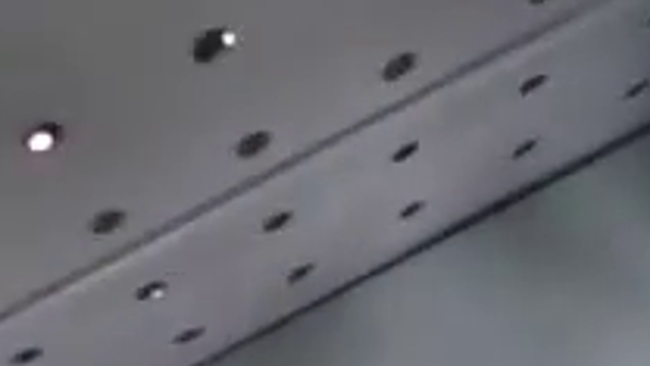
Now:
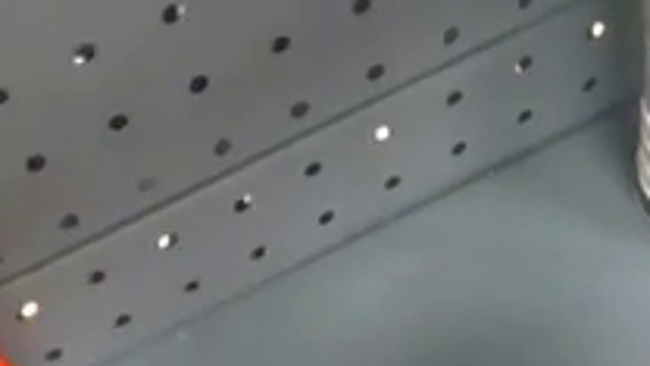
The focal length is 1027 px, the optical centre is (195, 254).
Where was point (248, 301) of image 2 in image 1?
out of view
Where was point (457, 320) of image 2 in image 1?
out of view
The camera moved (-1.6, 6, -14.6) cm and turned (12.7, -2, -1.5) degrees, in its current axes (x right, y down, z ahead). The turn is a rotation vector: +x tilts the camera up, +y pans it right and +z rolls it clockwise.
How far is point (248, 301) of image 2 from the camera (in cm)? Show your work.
In image 1: out of view, so can't triangulate
Depth by eye ≈ 33.5 cm
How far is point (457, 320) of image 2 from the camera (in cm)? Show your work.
In image 1: out of view, so can't triangulate
Depth by eye ≈ 31.1 cm
